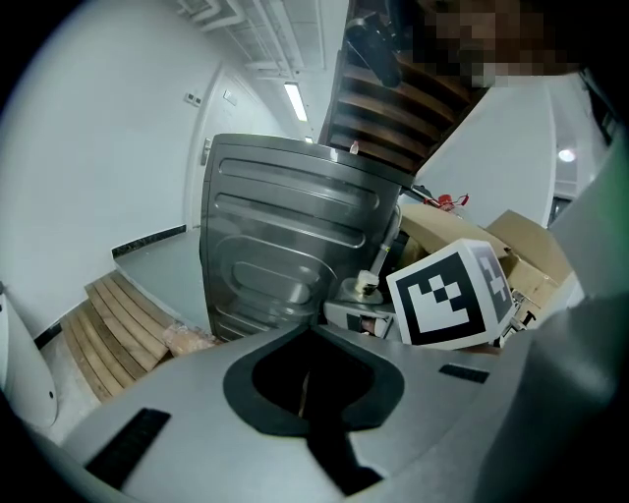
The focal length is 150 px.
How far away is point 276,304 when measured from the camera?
17.68 inches

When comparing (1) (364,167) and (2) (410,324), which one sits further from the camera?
(1) (364,167)

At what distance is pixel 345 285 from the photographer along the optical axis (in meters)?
0.208

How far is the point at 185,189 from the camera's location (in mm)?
1328

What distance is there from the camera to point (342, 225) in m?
0.342

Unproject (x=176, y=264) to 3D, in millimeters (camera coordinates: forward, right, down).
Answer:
(987, -1153, 119)

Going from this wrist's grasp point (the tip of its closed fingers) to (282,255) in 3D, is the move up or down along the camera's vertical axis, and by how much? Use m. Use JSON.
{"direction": "up", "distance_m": 0.039}

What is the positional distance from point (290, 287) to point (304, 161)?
0.331m

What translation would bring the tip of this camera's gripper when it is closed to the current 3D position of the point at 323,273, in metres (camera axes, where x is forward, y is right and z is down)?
(0.278, 0.021, 0.008)

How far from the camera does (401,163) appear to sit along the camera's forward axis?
1649mm

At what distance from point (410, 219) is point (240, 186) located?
0.494 m

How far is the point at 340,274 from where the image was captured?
1.257 feet

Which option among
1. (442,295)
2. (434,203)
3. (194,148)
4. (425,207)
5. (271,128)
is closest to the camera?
(442,295)

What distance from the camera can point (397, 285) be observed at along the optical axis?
10.5 centimetres

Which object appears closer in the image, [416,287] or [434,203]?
[416,287]

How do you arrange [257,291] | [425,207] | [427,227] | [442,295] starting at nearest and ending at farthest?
[442,295] < [427,227] < [257,291] < [425,207]

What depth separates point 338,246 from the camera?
358 millimetres

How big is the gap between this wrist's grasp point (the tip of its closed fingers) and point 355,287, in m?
0.105

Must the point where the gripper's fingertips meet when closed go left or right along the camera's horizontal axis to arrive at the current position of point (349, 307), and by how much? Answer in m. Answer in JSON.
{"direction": "right", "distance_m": 0.032}

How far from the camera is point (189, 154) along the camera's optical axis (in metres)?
1.180

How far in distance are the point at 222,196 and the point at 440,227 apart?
0.595 meters

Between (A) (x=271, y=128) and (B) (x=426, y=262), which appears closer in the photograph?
(B) (x=426, y=262)

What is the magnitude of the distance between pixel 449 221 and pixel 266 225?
0.534 m

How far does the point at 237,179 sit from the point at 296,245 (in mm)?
230

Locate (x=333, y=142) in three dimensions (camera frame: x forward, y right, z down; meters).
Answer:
(1.688, 0.272, -1.421)

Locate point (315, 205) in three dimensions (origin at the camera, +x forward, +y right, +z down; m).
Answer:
(0.334, 0.007, -0.104)

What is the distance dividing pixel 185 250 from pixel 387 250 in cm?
170.1
